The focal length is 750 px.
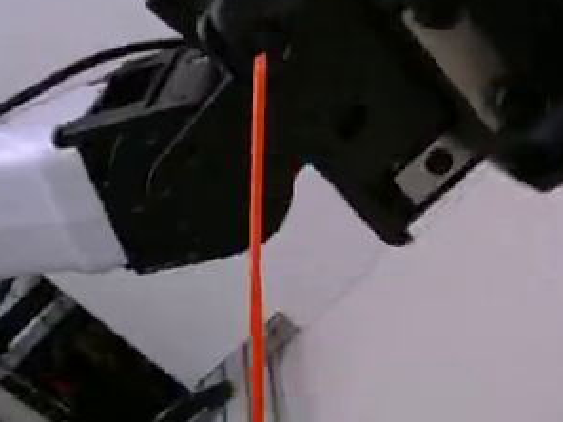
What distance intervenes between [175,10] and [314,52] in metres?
0.096

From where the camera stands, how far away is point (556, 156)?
130mm

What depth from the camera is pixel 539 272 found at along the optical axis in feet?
2.151

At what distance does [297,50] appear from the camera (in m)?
0.138

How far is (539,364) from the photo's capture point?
1.911ft

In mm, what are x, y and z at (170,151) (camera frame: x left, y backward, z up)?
(34, -229, 18)

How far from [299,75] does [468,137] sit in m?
0.036

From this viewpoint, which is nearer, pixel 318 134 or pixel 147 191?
pixel 318 134

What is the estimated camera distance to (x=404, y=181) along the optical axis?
0.160 meters

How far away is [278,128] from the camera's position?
152 mm

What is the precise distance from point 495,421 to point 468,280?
0.594 ft

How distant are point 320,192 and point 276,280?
0.396 feet

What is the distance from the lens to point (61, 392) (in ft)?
6.645

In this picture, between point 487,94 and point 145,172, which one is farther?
point 145,172

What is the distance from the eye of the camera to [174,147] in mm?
228

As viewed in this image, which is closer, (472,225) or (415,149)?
(415,149)

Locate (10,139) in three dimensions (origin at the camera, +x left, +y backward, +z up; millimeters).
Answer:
(95, -257, 25)
